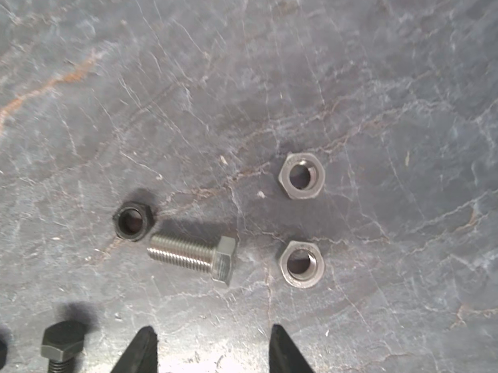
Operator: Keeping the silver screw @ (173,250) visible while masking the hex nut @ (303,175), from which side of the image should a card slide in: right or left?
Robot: right
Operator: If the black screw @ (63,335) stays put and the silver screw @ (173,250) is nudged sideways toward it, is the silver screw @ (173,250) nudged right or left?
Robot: left
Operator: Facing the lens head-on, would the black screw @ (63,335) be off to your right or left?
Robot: right
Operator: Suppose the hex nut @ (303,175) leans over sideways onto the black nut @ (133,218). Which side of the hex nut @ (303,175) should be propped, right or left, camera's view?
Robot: left
